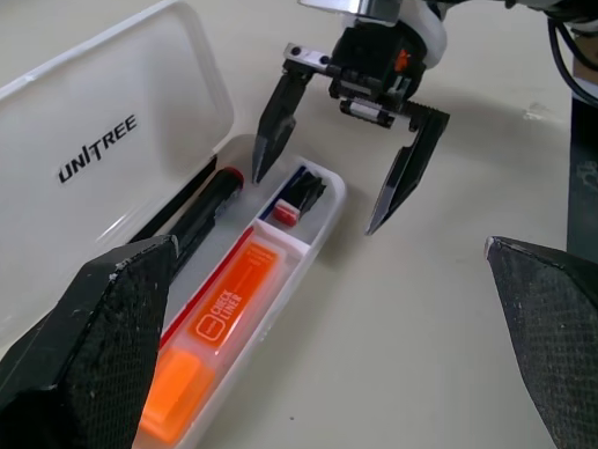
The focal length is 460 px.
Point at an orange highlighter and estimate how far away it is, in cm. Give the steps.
Location: (221, 317)
Edge pixels: (179, 317), (236, 356)
Span in the image = sqrt((236 - 179)^2 + (356 - 317)^2) = 69 px
Physical span: about 3.3 cm
Depth = focal length * physical span / span in the image = 460 * 3.3 / 69 = 22.0 cm
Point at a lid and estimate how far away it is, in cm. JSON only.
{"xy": [49, 170], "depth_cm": 20.9}
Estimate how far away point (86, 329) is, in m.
0.062
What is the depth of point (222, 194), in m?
0.270
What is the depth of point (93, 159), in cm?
22.7
